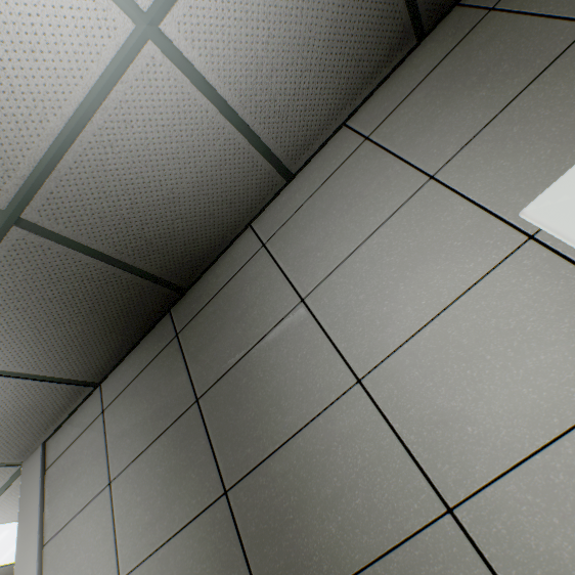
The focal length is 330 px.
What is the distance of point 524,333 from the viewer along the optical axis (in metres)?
1.07

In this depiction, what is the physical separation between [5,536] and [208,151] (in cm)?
418

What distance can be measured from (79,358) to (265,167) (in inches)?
67.5

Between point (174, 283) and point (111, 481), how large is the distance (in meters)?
1.24

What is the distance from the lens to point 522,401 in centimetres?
101

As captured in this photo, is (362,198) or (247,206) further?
(247,206)

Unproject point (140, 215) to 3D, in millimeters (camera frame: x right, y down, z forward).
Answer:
(-765, -378, 1702)

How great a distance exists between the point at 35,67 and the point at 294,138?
1137mm

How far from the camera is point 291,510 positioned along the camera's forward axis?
1304 mm

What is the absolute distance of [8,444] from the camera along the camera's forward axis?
2383mm

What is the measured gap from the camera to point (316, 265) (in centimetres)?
166

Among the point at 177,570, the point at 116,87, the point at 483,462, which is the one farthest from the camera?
the point at 177,570

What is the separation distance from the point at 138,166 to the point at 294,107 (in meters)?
0.83

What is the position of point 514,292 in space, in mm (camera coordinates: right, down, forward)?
(778, 15, 1125)

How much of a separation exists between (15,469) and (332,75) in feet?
11.8

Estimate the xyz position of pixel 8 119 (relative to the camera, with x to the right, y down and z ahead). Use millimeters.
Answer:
(-1054, -637, 1231)

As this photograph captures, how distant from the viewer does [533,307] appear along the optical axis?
1079 millimetres

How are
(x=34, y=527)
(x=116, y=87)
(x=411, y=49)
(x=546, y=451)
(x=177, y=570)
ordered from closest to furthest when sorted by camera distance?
(x=546, y=451), (x=116, y=87), (x=177, y=570), (x=411, y=49), (x=34, y=527)

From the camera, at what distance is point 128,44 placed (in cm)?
125

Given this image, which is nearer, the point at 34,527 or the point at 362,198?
the point at 362,198

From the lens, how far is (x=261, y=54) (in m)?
1.46

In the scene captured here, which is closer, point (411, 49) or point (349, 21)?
point (349, 21)

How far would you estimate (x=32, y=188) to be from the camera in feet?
4.67
